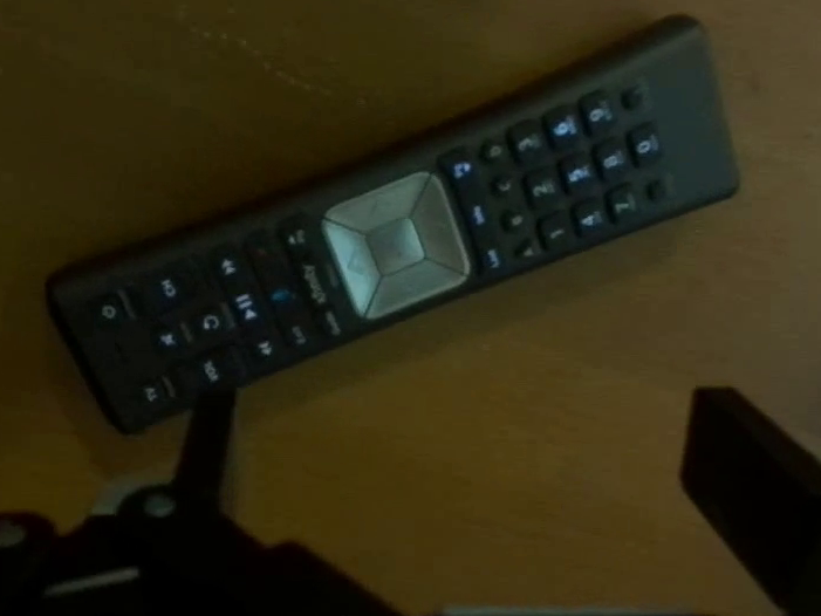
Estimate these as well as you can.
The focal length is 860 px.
**how long is the remote actually, not in the image
Give it in cm. Round it.**
19 centimeters.

**Does the remote stretch wider than 3.3 centimeters? Reply YES or NO.**
YES.

